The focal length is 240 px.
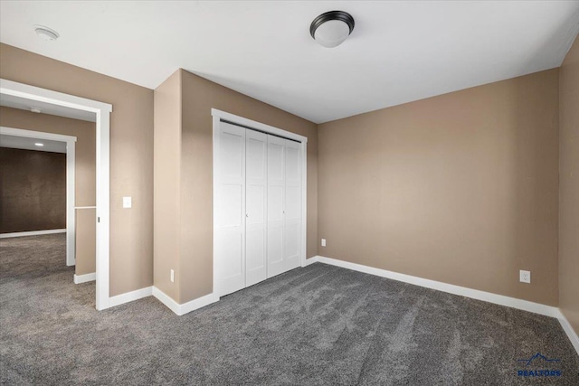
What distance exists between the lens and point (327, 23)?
1763 millimetres

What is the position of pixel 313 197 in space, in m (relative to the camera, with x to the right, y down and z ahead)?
(0.43, 0.08, 4.39)

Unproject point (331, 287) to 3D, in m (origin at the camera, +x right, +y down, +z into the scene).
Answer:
(0.56, 1.25, 3.22)

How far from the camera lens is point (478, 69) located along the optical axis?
249 cm

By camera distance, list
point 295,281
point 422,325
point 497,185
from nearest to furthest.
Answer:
point 422,325
point 497,185
point 295,281

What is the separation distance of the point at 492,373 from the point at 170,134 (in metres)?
3.46

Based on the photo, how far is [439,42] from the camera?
6.73 feet

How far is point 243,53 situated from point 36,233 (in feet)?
28.4

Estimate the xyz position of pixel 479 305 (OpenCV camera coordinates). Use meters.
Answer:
(2.09, 1.24, 2.67)

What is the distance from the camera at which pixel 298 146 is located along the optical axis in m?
4.09

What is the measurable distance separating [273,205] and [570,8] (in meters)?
3.29

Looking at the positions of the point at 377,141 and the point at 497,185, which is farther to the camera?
the point at 377,141

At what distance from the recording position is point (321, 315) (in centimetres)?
248

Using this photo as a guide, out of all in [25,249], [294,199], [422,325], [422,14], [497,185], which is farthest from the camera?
[25,249]

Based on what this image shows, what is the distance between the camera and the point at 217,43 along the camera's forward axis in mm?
2105

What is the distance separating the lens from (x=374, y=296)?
2918mm

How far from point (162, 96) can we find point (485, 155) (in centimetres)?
381

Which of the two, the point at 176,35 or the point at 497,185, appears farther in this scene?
the point at 497,185

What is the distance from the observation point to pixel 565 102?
7.32 ft

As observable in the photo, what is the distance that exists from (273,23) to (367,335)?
8.79 feet

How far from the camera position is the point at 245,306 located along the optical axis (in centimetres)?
266

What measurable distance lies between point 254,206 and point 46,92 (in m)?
2.38

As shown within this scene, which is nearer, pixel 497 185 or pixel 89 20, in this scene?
pixel 89 20
